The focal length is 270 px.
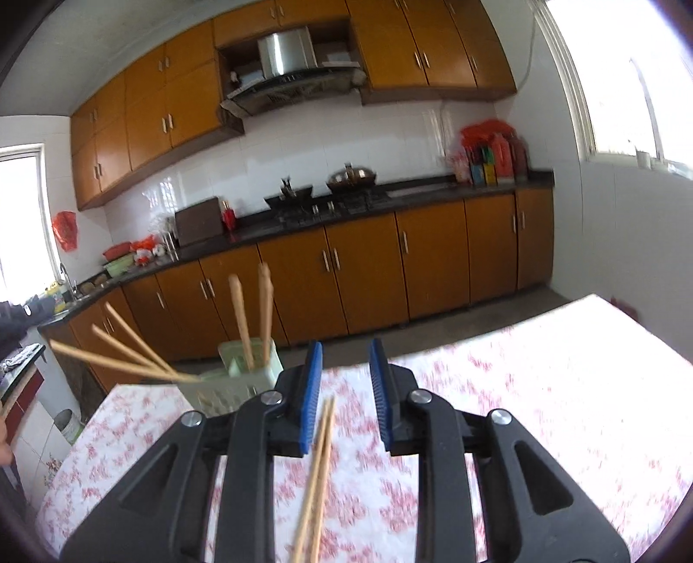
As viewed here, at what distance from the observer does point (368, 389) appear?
38.4 centimetres

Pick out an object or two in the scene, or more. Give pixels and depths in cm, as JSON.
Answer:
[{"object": "pale green perforated utensil holder", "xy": [235, 381], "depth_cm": 25.0}]

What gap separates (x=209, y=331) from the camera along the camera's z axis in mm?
1517

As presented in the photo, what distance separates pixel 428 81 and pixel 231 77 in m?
1.335

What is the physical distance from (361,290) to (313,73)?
50.59 inches

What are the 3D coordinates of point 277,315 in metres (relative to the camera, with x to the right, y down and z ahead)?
(-0.394, 0.191, 1.505)

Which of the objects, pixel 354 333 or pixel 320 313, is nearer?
pixel 320 313

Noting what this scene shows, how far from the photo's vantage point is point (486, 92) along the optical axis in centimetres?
133.3

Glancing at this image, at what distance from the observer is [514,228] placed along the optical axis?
1370 millimetres

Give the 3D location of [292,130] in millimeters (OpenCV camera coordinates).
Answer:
(-375, -1072, 1635)

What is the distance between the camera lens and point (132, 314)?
4.760ft

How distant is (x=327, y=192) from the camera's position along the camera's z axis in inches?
70.77

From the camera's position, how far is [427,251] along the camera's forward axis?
1.408 metres

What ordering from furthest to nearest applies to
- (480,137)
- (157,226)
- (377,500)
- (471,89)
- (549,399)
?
(157,226)
(480,137)
(471,89)
(549,399)
(377,500)

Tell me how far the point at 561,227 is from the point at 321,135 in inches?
69.65

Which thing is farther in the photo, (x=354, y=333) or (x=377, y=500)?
(x=354, y=333)

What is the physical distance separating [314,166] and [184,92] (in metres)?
1.091

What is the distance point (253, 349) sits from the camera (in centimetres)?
29.7
